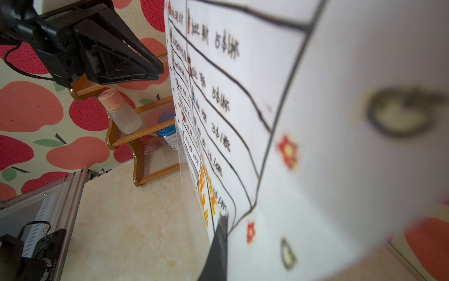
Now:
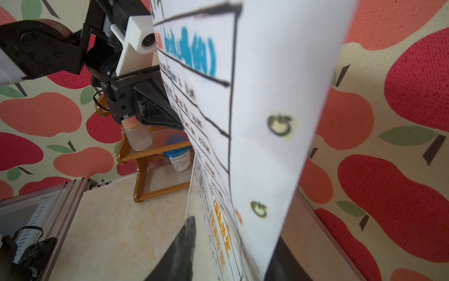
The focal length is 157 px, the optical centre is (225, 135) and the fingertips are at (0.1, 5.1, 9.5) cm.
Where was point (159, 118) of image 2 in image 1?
[121, 72]
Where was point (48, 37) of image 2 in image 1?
out of view
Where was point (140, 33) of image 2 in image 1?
out of view
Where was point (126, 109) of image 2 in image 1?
[73, 64]
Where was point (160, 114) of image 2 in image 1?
[122, 67]
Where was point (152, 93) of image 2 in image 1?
[105, 36]
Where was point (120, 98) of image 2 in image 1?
[64, 46]
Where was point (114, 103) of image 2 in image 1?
[55, 56]
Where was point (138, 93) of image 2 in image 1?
[83, 38]
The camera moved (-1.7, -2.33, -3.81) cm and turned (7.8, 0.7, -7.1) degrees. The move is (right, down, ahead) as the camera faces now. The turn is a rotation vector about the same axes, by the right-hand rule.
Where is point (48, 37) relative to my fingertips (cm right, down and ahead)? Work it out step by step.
Match in image 1: out of view, so can't triangulate
Estimated depth: about 17.4 cm
Right of the camera: about -19.8 cm
Down from the camera: about -10.1 cm
From the fingertips = (right, down, depth) - fingertips = (-19.8, -10.1, 17.4) - (0.1, 5.1, 9.5) = (-19.9, -15.2, 7.9) cm
Is that point where the fingertips would close? no
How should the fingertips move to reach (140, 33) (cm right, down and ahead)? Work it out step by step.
Match in image 1: out of view, so can't triangulate
Estimated depth: about 14.1 cm
Right of the camera: about -7.7 cm
Down from the camera: about -8.6 cm
From the fingertips = (right, down, depth) - fingertips = (-7.7, -8.6, 14.1) - (0.1, 5.1, 9.5) = (-7.8, -13.7, 4.6) cm
Is that point where the fingertips would close? no
